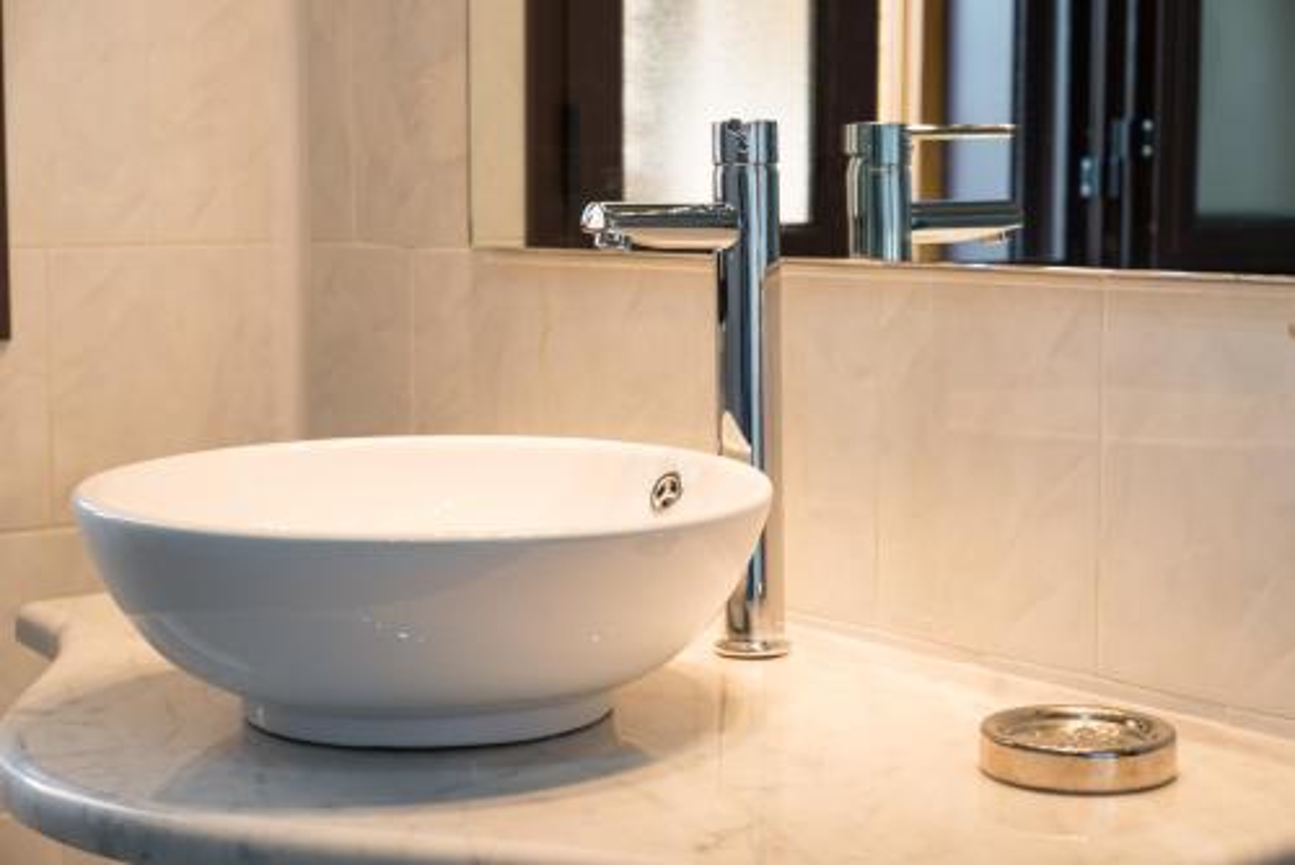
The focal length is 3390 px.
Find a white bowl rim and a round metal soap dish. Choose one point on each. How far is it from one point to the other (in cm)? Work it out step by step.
White bowl rim: at (374, 534), depth: about 180.8 cm
Round metal soap dish: at (1078, 749), depth: about 184.1 cm
Difference across the image: about 39.8 cm
Depth difference = 184.1 - 180.8 = 3.3 cm
Distance = sqrt(difference across the image^2 + depth difference^2) = sqrt(39.8^2 + 3.3^2) = 39.9 cm
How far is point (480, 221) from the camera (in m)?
2.539
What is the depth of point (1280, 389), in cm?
195.6
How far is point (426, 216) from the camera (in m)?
2.587
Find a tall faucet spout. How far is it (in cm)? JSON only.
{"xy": [736, 332], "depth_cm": 214.7}
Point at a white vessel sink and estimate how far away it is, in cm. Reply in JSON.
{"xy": [423, 578], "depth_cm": 180.6}
